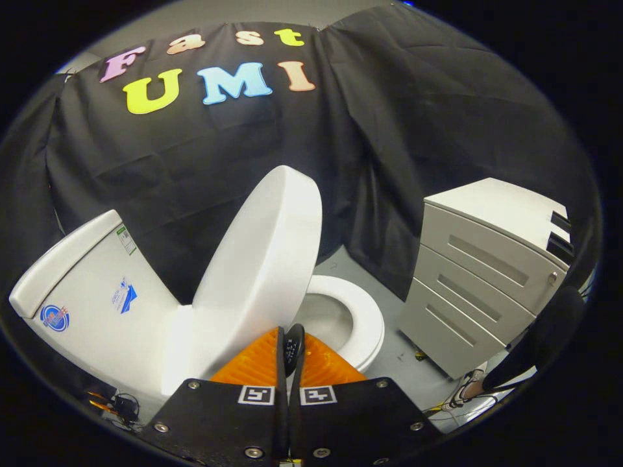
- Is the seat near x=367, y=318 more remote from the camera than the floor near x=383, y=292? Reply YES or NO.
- NO
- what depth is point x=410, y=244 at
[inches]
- ~42.0in
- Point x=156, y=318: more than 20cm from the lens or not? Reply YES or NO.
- YES
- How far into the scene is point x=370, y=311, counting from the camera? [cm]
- ~41.6cm
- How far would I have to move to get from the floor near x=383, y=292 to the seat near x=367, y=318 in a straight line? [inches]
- ~22.9in
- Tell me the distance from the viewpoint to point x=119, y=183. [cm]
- ~64.8cm
